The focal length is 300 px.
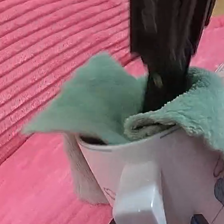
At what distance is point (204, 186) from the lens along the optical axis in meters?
0.132

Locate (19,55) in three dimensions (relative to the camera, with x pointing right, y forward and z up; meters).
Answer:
(-0.140, 0.436, 0.088)

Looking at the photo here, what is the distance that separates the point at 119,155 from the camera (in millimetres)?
128

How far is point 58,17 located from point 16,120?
181 millimetres

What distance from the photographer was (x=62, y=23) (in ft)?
1.577

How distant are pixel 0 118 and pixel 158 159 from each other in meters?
0.343

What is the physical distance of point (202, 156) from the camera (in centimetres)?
13.0

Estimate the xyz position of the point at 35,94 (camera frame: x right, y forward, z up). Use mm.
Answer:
(-117, 449, 28)

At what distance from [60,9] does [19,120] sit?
0.633 feet

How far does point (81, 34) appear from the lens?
50.0cm

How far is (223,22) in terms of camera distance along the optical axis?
2.276ft

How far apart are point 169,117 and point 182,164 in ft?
0.076

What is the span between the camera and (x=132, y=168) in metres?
0.125

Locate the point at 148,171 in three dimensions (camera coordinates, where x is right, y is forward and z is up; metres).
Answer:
(0.015, 0.120, -0.024)

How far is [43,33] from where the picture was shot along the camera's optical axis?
460 mm

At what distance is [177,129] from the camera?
12.4 centimetres
